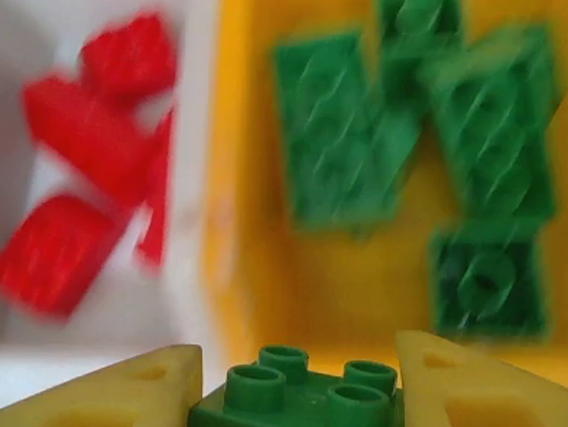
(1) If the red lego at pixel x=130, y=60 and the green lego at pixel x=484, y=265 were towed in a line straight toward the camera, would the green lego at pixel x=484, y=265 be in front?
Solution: Yes.
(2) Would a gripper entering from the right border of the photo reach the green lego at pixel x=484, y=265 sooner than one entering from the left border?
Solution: Yes.
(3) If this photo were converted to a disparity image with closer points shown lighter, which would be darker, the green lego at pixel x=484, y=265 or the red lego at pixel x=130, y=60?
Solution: The red lego.
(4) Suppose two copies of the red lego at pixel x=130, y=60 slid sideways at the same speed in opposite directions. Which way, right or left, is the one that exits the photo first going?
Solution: Left.
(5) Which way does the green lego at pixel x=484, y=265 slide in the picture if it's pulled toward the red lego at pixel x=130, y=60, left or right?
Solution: Left.
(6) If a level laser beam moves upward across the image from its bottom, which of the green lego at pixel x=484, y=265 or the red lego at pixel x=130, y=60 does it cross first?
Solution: The green lego.
